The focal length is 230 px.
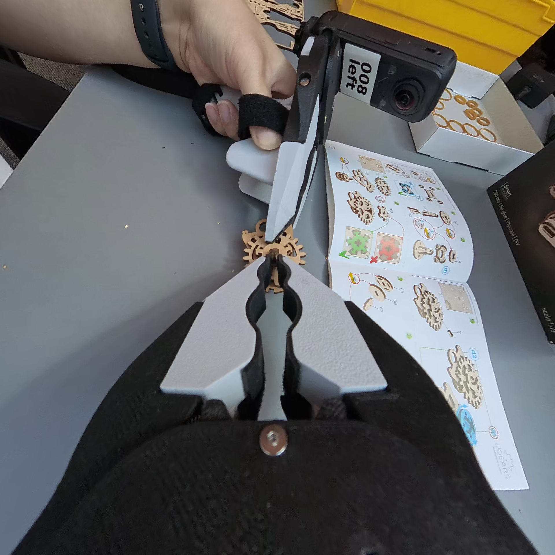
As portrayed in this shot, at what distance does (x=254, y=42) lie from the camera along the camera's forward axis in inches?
6.42

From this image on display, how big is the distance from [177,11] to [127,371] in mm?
252

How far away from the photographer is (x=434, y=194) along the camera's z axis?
249 mm

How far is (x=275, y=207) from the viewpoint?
155mm

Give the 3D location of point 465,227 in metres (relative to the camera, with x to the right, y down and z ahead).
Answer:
(0.185, -0.049, 0.229)

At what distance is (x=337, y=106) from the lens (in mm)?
294

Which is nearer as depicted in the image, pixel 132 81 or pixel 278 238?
pixel 278 238

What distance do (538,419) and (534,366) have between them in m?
0.043

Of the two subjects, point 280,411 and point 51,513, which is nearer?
point 51,513

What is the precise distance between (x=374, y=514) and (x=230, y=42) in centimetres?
24.2

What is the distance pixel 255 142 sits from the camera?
0.166 m

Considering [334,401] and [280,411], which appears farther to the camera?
[280,411]

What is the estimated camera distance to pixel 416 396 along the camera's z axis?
0.062 m

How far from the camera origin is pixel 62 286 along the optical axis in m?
0.146

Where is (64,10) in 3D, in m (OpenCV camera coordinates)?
(-0.175, -0.219, 0.191)

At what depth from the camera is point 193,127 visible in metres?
0.225

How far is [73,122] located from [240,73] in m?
0.150
